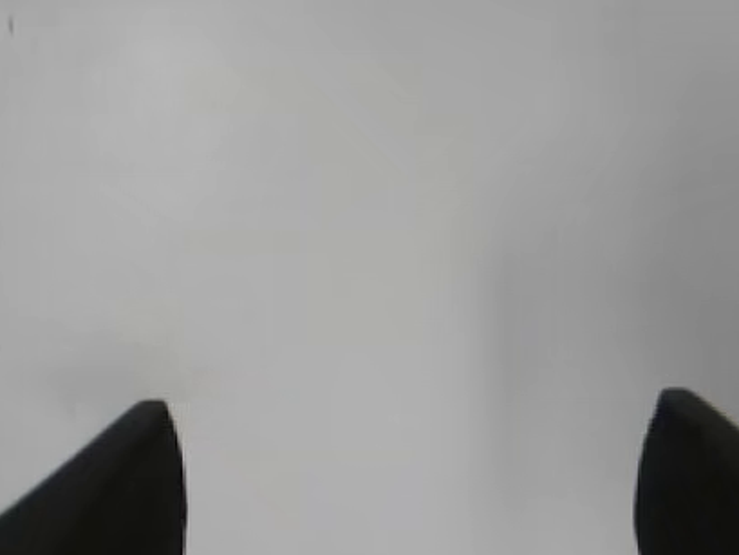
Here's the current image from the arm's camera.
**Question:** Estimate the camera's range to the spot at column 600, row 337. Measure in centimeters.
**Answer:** I'd say 31.8 centimeters.

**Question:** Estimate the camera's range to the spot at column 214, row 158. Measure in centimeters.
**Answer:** I'd say 31.2 centimeters.

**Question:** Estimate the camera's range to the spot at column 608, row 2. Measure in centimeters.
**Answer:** I'd say 29.8 centimeters.

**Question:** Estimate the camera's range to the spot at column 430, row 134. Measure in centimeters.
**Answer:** I'd say 30.8 centimeters.

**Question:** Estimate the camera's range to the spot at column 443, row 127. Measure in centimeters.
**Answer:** I'd say 30.8 centimeters.

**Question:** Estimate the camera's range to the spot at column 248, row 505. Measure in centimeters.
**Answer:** I'd say 33.4 centimeters.

